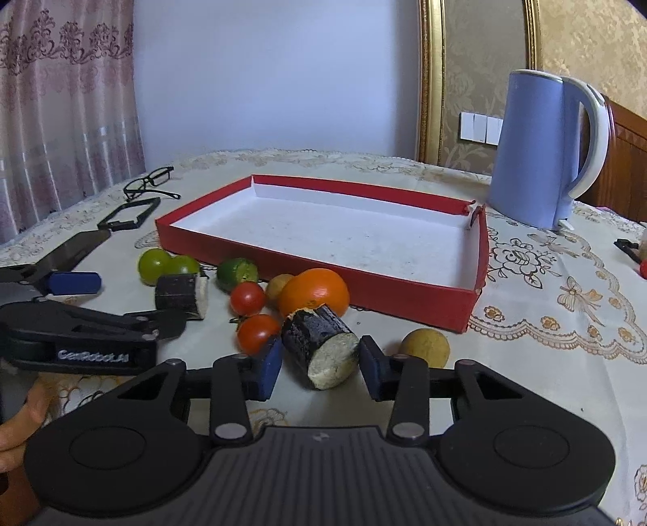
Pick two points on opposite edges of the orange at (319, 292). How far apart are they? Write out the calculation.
Actual size ≈ 4.2 cm
Edge pixels: (280, 293), (348, 292)
Size in the image = √((348 - 280)² + (293 - 292)²) = 68 px
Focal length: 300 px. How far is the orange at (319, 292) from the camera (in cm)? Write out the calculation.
Depth = focal length × actual size / size in the image = 300 × 4.2 / 68 = 18.5 cm
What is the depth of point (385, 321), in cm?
20.5
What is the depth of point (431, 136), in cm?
81.8
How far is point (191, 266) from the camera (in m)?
0.228
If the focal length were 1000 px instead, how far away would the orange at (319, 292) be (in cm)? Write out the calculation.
Depth = focal length × actual size / size in the image = 1000 × 4.2 / 68 = 61.8 cm
